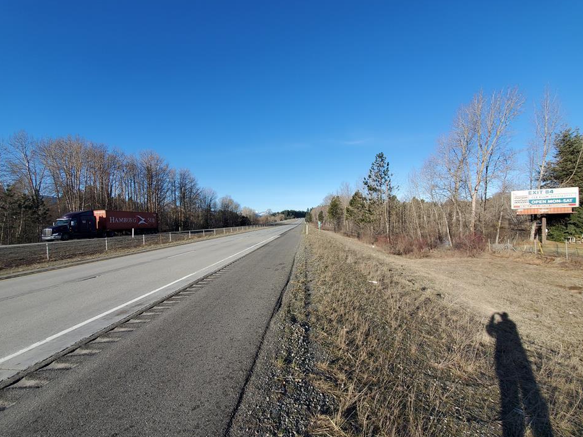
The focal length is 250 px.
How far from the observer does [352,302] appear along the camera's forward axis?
20.0 ft

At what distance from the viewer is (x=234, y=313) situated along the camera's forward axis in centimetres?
540

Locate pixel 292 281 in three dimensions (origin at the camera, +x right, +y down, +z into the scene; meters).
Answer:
(0.03, 2.20, 8.51)

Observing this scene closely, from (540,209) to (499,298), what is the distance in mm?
19662

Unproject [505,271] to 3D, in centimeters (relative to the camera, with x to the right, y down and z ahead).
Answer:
(1271, 322, 1507)

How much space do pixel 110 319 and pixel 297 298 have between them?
4.18 meters

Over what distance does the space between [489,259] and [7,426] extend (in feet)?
81.7

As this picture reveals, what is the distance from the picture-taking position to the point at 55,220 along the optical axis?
3788cm

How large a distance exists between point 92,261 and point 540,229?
158 feet

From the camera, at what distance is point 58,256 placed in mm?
15878

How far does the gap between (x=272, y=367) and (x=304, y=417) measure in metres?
0.97

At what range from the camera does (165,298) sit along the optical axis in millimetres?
6321

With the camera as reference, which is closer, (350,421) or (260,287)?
(350,421)

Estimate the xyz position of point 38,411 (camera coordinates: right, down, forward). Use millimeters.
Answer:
(-2605, 1998, 2443)

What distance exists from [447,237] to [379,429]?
108ft

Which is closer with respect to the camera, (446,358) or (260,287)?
(446,358)

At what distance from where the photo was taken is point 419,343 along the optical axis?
14.2 ft

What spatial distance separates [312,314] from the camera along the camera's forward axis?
5319 mm

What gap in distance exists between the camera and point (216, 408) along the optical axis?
2529mm

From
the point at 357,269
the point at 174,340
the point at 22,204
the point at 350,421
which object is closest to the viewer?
the point at 350,421

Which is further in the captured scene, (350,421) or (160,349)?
(160,349)

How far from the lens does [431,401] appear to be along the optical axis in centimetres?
282

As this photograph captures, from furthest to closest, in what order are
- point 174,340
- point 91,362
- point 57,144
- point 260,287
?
point 57,144 → point 260,287 → point 174,340 → point 91,362
